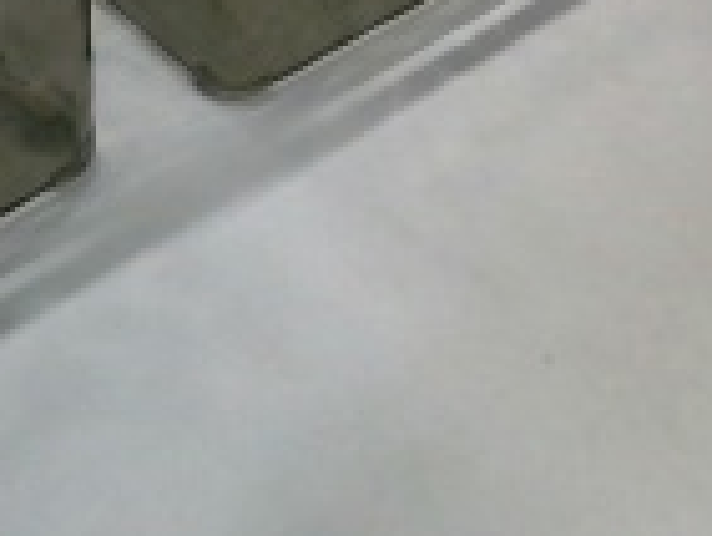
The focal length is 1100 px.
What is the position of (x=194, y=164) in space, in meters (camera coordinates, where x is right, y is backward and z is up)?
(-0.035, -0.236, 0.023)

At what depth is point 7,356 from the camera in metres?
0.198

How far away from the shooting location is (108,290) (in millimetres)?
212

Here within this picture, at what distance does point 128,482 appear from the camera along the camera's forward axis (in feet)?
0.610

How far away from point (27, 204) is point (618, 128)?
13.9 cm

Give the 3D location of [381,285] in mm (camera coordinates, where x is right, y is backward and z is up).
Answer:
(5, -222, -3)

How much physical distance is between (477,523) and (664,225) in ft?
0.295

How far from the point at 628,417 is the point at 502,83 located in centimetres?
9.5

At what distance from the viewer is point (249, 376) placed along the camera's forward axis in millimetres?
203

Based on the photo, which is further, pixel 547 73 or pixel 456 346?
pixel 547 73

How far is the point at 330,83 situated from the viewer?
0.259 metres

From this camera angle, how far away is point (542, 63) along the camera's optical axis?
27.7cm

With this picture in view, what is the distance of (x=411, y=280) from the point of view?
224 mm

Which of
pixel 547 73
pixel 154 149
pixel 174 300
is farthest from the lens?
pixel 547 73

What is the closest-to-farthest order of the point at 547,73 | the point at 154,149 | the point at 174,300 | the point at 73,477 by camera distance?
the point at 73,477 < the point at 174,300 < the point at 154,149 < the point at 547,73

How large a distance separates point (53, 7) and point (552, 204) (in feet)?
0.380

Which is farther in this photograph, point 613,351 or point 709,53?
point 709,53

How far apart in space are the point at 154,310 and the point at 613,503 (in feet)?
0.301

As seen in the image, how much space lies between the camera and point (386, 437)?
200 millimetres

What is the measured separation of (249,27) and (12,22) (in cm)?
6.3

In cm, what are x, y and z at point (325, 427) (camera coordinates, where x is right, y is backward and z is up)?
(-0.6, -19.9, -2.9)

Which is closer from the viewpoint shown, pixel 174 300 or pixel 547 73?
pixel 174 300

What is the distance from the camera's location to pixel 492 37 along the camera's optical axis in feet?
0.917
